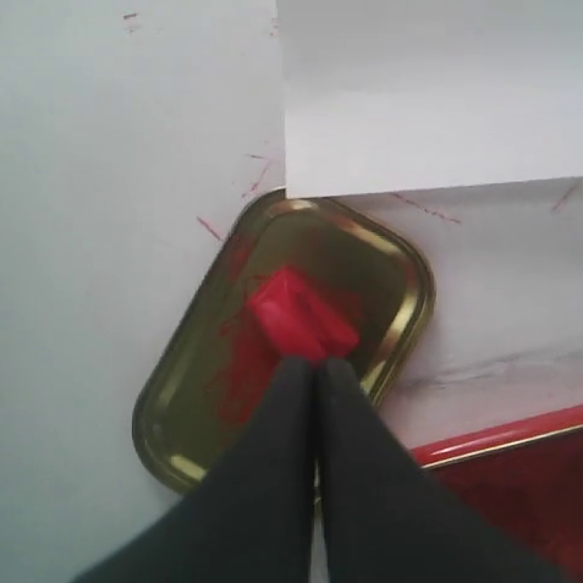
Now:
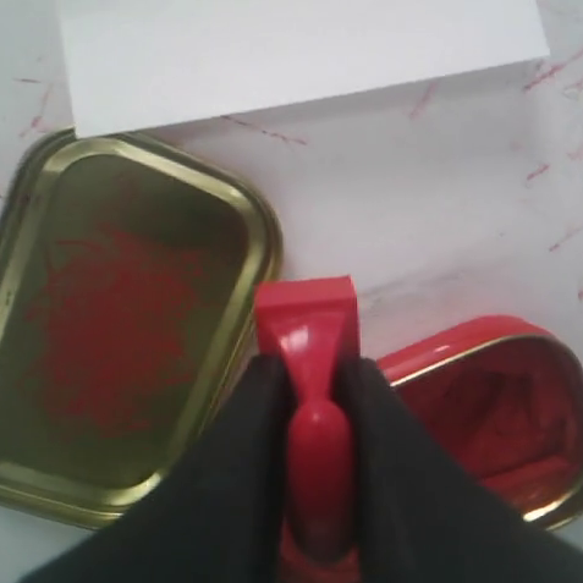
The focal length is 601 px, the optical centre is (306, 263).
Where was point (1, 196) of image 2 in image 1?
[221, 238]
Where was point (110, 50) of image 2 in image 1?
[320, 139]
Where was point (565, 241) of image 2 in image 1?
out of view
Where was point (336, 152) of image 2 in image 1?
[486, 232]
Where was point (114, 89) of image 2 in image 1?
[318, 167]
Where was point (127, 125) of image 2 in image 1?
[323, 192]
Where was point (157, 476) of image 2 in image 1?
hidden
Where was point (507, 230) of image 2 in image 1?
out of view
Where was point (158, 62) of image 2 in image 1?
[354, 151]
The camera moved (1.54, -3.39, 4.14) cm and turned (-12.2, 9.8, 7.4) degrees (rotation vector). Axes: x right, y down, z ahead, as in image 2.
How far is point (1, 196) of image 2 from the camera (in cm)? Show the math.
In image 1: (221, 238)
Lens distortion: small
Corrected for the turn = (221, 238) rotated by (12.2, -9.8, -7.4) degrees = (97, 122)
Parallax in x = 97 − 1 = 96 px
Pixels from centre = 97 − 306 = -209 px
Depth = (focal length × move right − pixels from centre × move ahead) ÷ parallax = (601 × 1.54 − (-209) × 4.14) ÷ 96 = (925.54 − (-865.26)) ÷ 96 = 1790.8 ÷ 96 = 18.7 cm
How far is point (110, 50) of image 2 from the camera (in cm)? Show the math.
In image 1: (320, 139)
Lens distortion: small
Corrected for the turn = (320, 139) rotated by (12.2, -9.8, -7.4) degrees = (187, 1)
Parallax in x = 187 − 110 = 77 px
Pixels from centre = 187 − 306 = -119 px
Depth = (focal length × move right − pixels from centre × move ahead) ÷ parallax = (601 × 1.54 − (-119) × 4.14) ÷ 77 = (925.54 − (-492.66)) ÷ 77 = 1418.2 ÷ 77 = 18.4 cm
